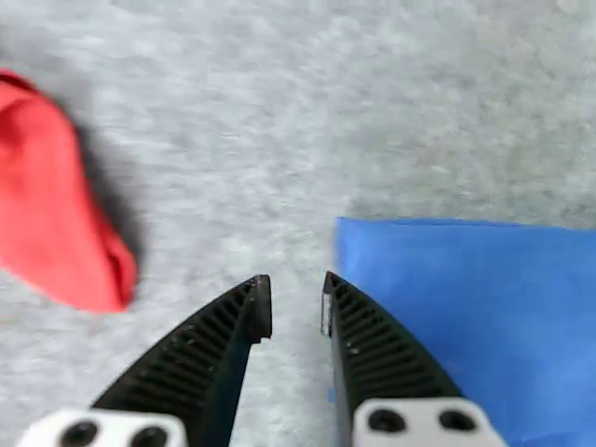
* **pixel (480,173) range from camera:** 7.4 inches
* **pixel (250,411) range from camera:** 8.2 inches
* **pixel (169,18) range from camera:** 6.8 inches
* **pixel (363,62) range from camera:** 7.0 inches
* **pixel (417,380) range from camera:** 3.4 inches
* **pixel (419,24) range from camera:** 6.9 inches
